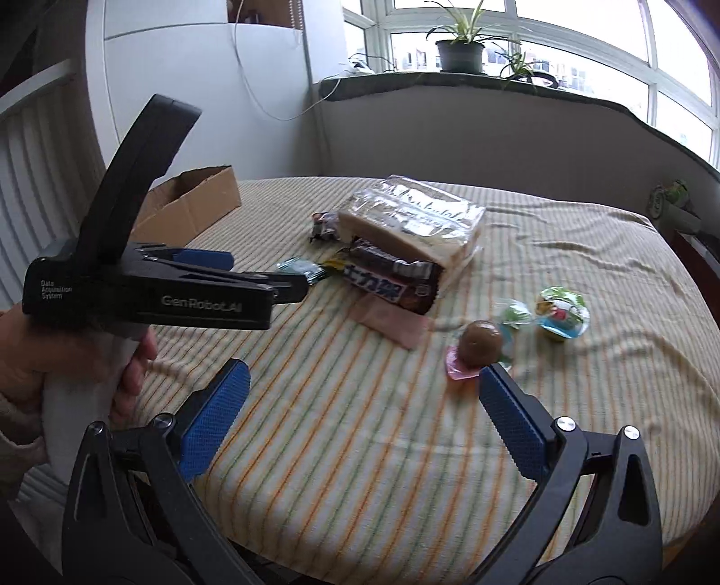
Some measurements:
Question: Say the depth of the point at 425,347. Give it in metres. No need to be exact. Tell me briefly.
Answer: From the viewpoint of this photo, the point at 425,347 is 0.16 metres away.

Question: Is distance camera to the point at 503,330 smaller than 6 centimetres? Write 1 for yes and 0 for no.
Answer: 0

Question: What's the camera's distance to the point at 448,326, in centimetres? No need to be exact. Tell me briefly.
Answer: The camera is separated from the point at 448,326 by 17 centimetres.

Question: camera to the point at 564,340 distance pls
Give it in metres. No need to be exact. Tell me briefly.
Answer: The point at 564,340 appears at a camera distance of 0.14 metres.

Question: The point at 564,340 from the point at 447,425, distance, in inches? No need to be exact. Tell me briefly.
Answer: Between the point at 564,340 and the point at 447,425, the distance is 4 inches.

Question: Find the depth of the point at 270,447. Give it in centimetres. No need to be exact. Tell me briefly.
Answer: From the viewpoint of this photo, the point at 270,447 is 12 centimetres away.

